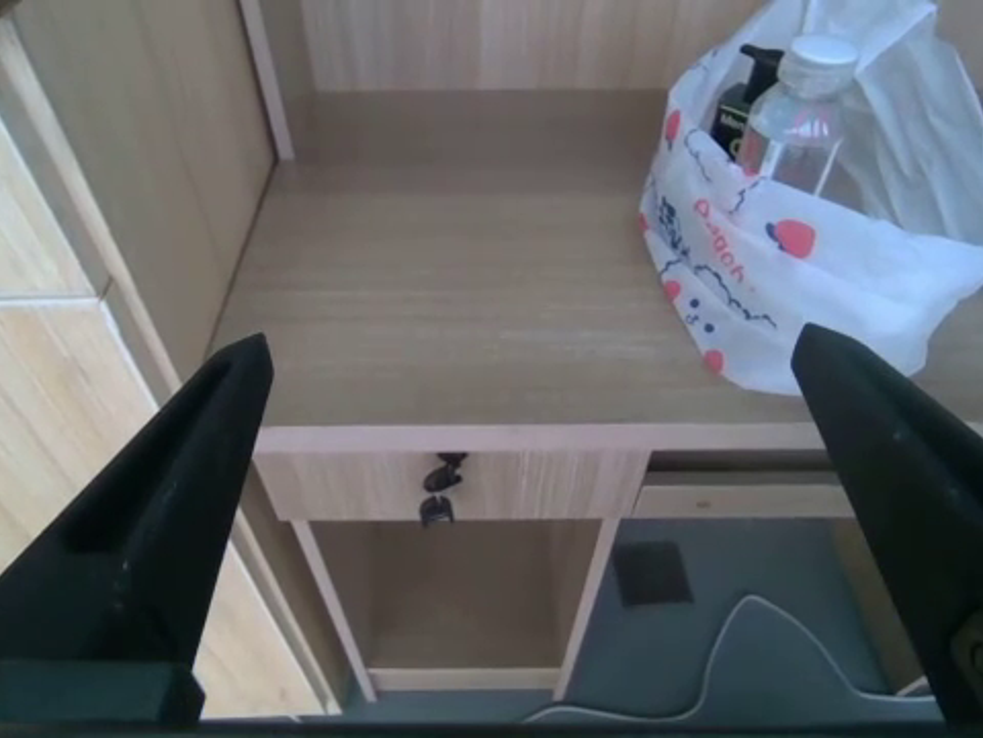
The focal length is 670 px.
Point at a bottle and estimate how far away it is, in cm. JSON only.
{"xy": [797, 130], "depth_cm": 38.3}
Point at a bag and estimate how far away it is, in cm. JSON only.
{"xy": [775, 259], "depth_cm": 41.9}
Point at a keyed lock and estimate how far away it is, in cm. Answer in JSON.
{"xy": [447, 478], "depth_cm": 47.4}
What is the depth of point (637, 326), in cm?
49.8
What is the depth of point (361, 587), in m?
0.83
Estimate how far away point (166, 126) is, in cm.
40.9
